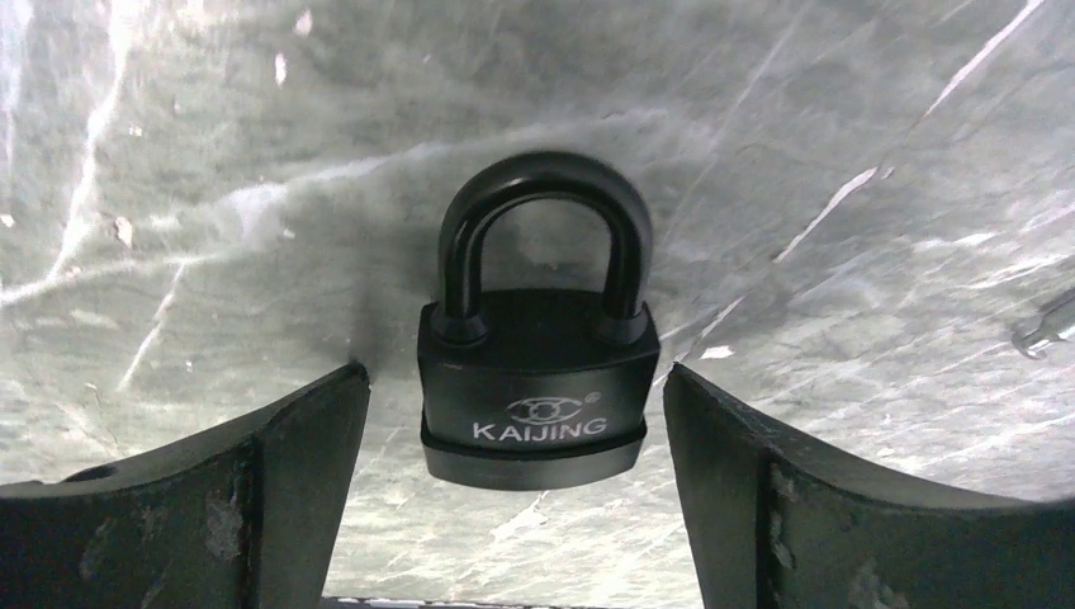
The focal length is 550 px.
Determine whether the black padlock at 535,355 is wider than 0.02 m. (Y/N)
Y.
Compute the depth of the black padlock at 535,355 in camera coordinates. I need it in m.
0.118
